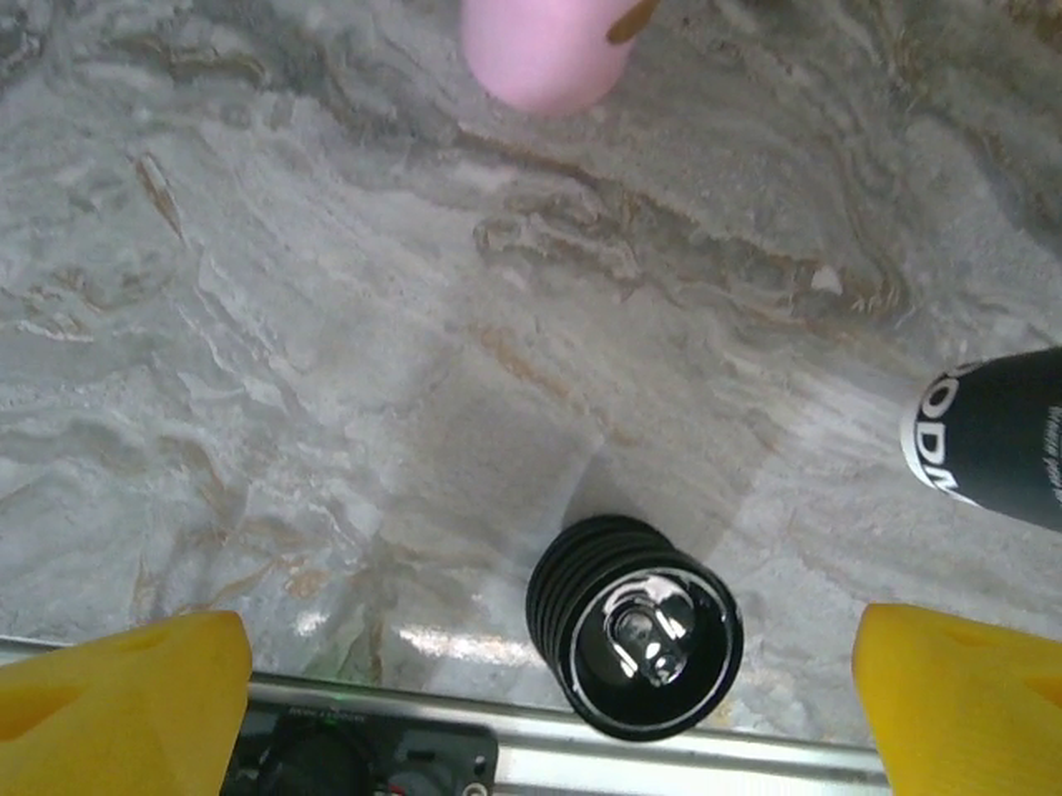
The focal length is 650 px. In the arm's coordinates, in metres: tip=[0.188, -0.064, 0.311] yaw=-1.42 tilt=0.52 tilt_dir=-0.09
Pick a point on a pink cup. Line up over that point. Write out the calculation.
Pink cup: at (548, 50)
Where the gripper would land: (480, 487)
Error right in the image ≈ 0.031 m
Error up in the image ≈ 0.226 m
Image right, in the arm's axes = (cos(yaw), sin(yaw)) = (cos(-1.42), sin(-1.42)) = (0.150, -0.989)
Image up, in the arm's axes = (-sin(yaw), cos(yaw)) = (0.989, 0.150)
Move = error right * image right + error up * image up = 0.031 * (0.150, -0.989) + 0.226 * (0.989, 0.150) = (0.228, 0.003) m
Goal = tip + move = (0.188, -0.064) + (0.228, 0.003) = (0.416, -0.061) m
Length of the move = sqrt(0.228^2 + 0.003^2) = 0.228 m
Lined up already (within 0.02 m)? 0.228 >= 0.02, so no
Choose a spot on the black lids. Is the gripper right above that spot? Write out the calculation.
Black lids: at (634, 624)
Where the gripper would land: (480, 487)
Error right in the image ≈ 0.071 m
Error up in the image ≈ -0.061 m
Image right, in the arm's axes = (cos(yaw), sin(yaw)) = (cos(-1.42), sin(-1.42)) = (0.150, -0.989)
Image up, in the arm's axes = (-sin(yaw), cos(yaw)) = (0.989, 0.150)
Move = error right * image right + error up * image up = 0.071 * (0.150, -0.989) + (-0.061) * (0.989, 0.150) = (-0.050, -0.079) m
Goal = tip + move = (0.188, -0.064) + (-0.050, -0.079) = (0.138, -0.143) m
Length of the move = sqrt((-0.050)^2 + (-0.079)^2) = 0.093 m
Lined up (within 0.02 m)? 0.093 >= 0.02, so no
